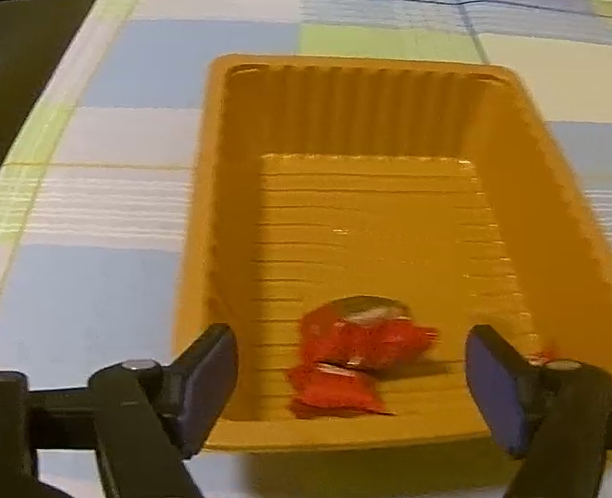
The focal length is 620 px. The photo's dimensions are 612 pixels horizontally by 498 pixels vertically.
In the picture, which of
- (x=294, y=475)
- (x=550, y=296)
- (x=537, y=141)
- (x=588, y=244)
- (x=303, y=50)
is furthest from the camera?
(x=303, y=50)

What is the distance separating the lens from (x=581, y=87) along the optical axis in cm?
51.4

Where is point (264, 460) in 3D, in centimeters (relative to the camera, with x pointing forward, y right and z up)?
(28.2, -2.1, -10.0)

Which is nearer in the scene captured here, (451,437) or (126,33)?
(451,437)

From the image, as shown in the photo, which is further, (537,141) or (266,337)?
(537,141)

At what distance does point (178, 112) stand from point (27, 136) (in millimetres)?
121

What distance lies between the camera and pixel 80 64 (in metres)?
0.506

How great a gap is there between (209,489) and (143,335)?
0.314 ft

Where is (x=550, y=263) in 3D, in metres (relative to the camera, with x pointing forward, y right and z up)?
(0.333, 0.137, -0.010)

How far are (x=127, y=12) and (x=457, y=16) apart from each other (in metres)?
0.340

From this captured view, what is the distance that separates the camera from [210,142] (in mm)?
336

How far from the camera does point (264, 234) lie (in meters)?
0.381

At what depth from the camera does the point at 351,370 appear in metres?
0.290

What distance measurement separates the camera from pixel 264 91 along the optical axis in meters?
0.403

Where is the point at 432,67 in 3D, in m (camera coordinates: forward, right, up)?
(0.407, 0.086, 0.123)

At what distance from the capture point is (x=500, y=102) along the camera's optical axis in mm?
405

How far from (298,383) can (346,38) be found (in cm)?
37.4

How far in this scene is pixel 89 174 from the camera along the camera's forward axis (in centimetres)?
41.1

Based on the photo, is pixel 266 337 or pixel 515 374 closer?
pixel 515 374

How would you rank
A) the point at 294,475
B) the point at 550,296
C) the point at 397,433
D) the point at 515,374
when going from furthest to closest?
1. the point at 550,296
2. the point at 294,475
3. the point at 397,433
4. the point at 515,374

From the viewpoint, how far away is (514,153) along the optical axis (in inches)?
15.12

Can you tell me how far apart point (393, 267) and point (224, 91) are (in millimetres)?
148

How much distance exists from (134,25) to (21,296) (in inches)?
12.74
